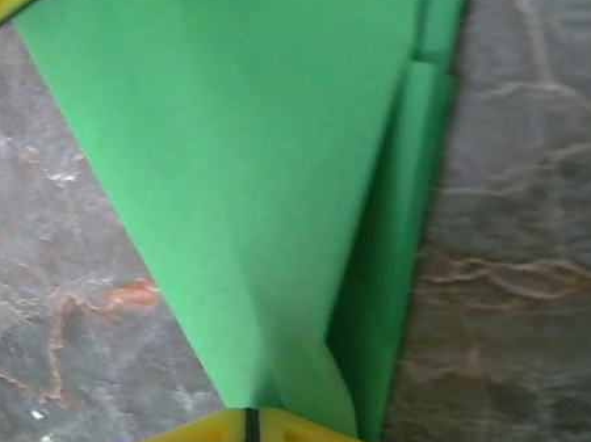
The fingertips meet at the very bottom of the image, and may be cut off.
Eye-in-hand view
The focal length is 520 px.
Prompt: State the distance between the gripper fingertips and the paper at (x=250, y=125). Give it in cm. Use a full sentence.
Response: The separation between the fingertips and the paper at (x=250, y=125) measures 5.5 cm.

